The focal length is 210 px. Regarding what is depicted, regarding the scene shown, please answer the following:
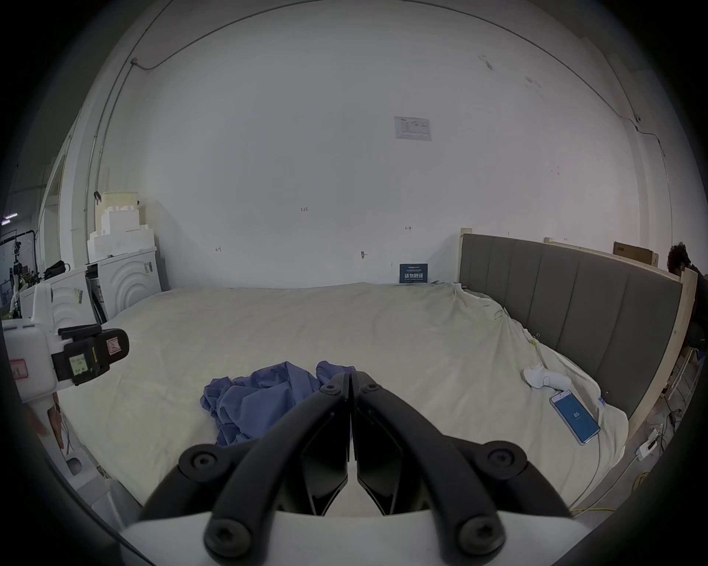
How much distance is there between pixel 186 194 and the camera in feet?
3.658

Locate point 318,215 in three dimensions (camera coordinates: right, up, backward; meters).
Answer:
(-0.206, 0.393, -1.162)

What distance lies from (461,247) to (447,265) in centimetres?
16.4

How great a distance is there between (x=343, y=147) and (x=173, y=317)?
1.256 metres

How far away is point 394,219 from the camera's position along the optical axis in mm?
1159

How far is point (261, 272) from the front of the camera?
1.253 meters

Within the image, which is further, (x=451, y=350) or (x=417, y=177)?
(x=417, y=177)

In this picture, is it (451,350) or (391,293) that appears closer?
(451,350)

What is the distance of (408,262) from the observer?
1219mm

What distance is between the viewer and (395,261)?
122.0cm

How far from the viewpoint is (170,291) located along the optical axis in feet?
3.590

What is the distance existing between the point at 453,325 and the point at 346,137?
113.3 cm

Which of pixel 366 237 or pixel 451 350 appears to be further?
pixel 366 237

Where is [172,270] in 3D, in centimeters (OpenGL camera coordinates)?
(-145.2, 10.7, -126.4)

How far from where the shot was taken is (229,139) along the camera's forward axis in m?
1.019

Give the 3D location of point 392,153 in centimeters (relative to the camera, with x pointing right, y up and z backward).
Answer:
(22.1, 75.9, -105.6)

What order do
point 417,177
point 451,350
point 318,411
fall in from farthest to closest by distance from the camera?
point 417,177, point 451,350, point 318,411

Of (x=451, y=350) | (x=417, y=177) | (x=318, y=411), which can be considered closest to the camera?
(x=318, y=411)

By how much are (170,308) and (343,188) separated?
115.5cm

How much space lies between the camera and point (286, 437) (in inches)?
2.10

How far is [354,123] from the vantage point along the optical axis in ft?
3.307

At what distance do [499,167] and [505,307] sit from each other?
1015mm

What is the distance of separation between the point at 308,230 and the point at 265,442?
3.986ft
